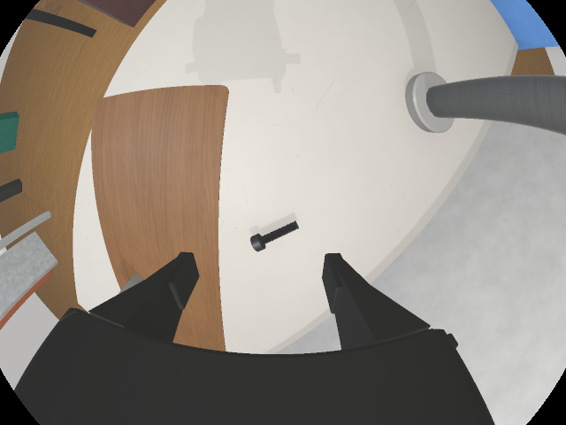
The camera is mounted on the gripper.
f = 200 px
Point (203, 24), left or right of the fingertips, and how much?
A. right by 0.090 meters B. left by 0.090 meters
B. left by 0.090 meters

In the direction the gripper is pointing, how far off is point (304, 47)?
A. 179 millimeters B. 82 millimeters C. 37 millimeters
A. 179 millimeters

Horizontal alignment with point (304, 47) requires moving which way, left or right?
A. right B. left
A. right

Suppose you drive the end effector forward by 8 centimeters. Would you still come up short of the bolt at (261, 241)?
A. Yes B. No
A. Yes

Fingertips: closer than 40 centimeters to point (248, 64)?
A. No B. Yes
B. Yes

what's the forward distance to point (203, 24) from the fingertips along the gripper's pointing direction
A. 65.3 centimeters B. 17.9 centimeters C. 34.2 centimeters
B. 17.9 centimeters

